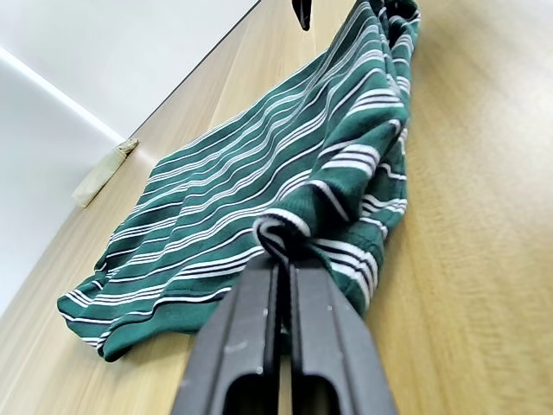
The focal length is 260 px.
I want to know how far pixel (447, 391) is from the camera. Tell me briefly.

Its depth is about 7.5 centimetres.

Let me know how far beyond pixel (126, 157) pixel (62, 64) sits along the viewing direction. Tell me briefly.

Roughly 10.0 centimetres.

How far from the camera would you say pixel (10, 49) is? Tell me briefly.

69.3 centimetres.

